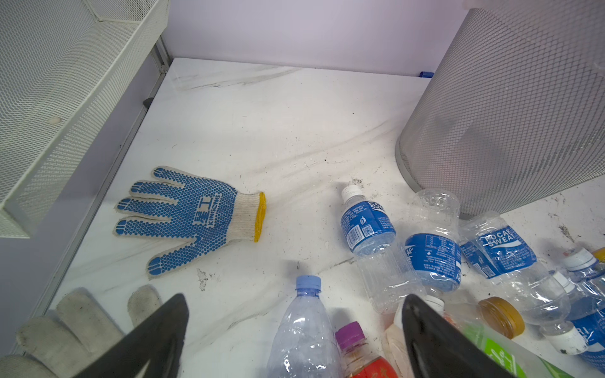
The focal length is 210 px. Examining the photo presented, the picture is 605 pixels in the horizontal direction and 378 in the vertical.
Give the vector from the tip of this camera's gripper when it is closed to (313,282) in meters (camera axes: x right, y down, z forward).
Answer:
(0.020, 0.058, 0.160)

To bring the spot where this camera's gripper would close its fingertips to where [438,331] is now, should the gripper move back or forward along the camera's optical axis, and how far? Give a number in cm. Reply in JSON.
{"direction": "back", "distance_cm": 2.2}

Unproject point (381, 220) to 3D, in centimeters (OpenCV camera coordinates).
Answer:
(10.8, 4.2, 27.3)

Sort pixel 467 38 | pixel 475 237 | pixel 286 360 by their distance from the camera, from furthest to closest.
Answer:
pixel 475 237, pixel 467 38, pixel 286 360

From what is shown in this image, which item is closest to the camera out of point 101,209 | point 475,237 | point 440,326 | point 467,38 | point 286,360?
point 440,326

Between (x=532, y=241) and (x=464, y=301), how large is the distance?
0.564 ft

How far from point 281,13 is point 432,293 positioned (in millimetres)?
560

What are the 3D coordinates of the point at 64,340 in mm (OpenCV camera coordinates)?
(-262, 164, 239)

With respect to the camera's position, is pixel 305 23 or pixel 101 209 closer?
pixel 101 209

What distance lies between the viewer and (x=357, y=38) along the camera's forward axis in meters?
0.51

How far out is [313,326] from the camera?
234 millimetres

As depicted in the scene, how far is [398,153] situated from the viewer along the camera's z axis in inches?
15.79

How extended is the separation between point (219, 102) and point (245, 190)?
0.697 ft

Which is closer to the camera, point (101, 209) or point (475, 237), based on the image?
point (475, 237)

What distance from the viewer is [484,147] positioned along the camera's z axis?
0.849 ft

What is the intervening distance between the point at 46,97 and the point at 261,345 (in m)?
0.38

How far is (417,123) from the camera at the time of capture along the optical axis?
1.125 ft

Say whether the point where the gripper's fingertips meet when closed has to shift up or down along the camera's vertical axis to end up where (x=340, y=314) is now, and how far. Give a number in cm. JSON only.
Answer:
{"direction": "down", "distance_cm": 10.5}

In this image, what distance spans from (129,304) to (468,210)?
486mm

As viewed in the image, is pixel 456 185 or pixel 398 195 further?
pixel 398 195

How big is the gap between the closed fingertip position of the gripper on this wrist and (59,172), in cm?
21.4

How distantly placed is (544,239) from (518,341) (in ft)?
0.58

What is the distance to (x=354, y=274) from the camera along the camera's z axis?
0.984 ft

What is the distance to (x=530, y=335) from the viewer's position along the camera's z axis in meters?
0.28

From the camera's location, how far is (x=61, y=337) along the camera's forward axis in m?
0.24

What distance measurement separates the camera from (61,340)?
239mm

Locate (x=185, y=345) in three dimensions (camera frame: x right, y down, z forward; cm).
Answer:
(-13.2, 17.6, 25.0)
